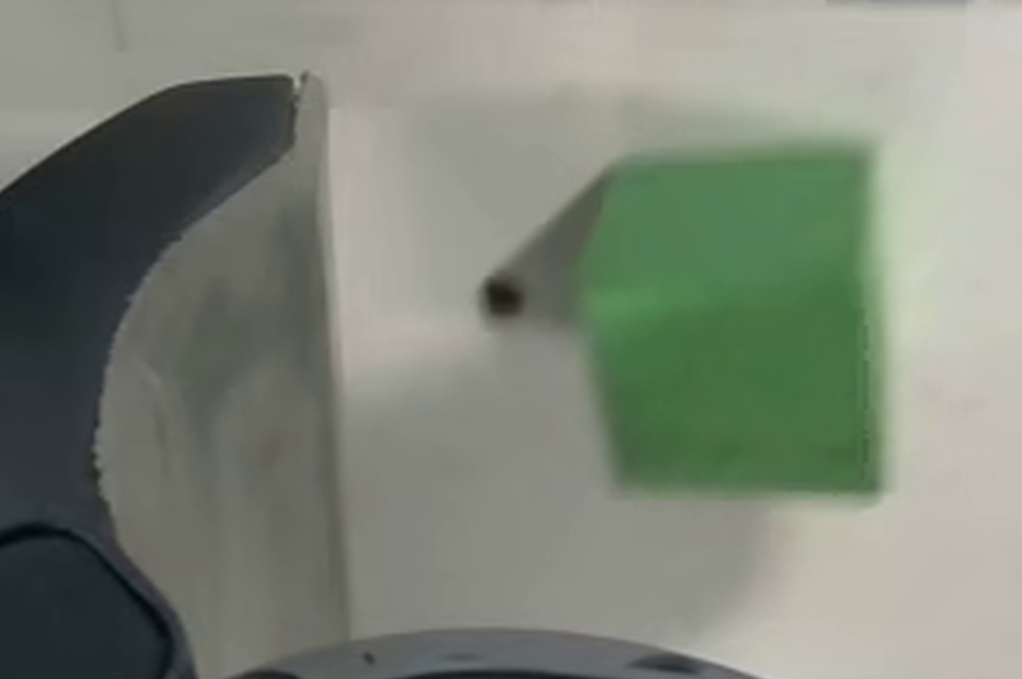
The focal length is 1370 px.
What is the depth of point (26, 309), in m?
0.091
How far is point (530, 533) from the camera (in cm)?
28.8
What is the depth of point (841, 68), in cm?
21.2
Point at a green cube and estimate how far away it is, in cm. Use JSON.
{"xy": [736, 323], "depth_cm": 19.5}
